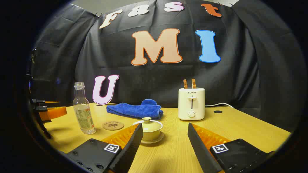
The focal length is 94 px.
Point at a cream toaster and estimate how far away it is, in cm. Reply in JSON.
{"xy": [191, 104], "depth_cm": 40.6}
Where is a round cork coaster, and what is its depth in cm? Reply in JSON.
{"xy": [113, 125], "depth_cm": 31.4}
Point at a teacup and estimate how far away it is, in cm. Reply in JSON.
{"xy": [150, 129], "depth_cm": 22.1}
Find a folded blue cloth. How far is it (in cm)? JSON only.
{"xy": [134, 109], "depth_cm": 49.0}
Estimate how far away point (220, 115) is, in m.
0.438
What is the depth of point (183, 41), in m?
0.641
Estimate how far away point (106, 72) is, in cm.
72.3
